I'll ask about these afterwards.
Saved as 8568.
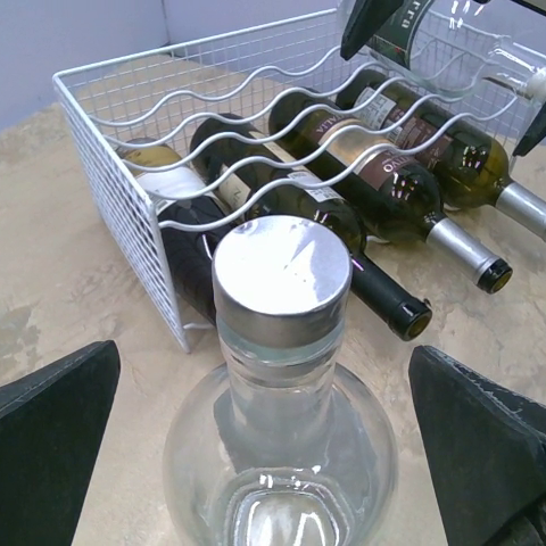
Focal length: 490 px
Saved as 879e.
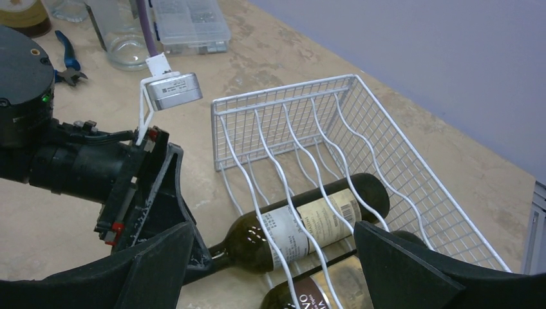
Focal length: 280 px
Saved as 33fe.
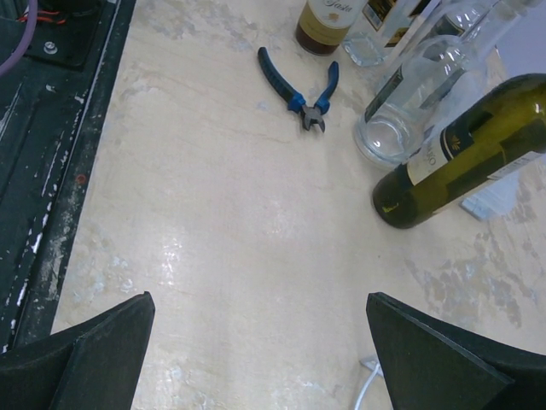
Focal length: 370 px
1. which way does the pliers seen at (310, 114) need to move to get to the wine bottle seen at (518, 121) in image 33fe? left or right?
Right
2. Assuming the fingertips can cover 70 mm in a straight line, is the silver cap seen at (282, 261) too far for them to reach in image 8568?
No
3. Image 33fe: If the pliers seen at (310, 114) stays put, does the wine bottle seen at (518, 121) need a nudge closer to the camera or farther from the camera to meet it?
Farther
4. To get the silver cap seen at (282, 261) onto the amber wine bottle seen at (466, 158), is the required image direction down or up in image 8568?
Up
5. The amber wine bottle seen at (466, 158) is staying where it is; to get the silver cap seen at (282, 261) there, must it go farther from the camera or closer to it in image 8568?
Farther
